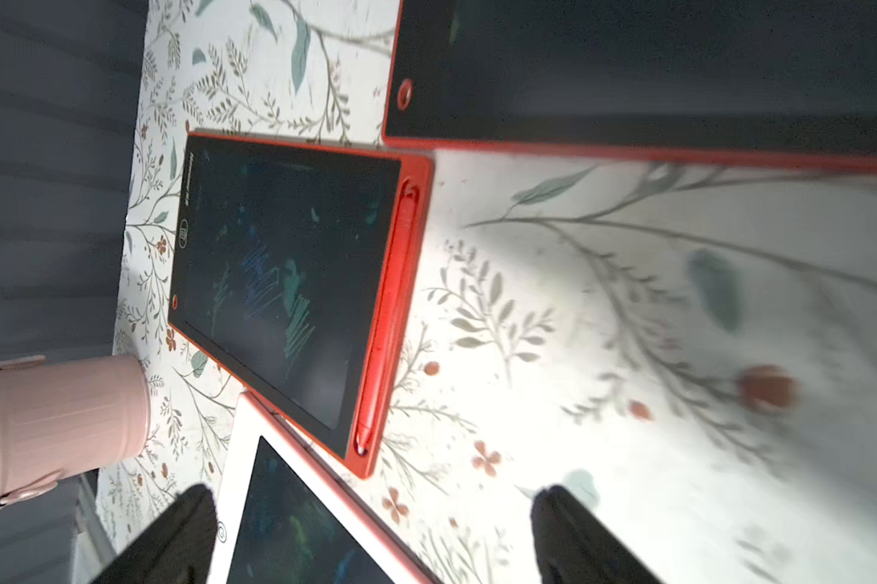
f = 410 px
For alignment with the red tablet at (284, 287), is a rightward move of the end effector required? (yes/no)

no

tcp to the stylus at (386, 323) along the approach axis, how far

93mm in the pointing direction.

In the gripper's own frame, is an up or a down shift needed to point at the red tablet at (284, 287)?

You'd move down.

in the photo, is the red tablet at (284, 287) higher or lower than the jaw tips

In the photo, the red tablet at (284, 287) appears higher than the jaw tips.

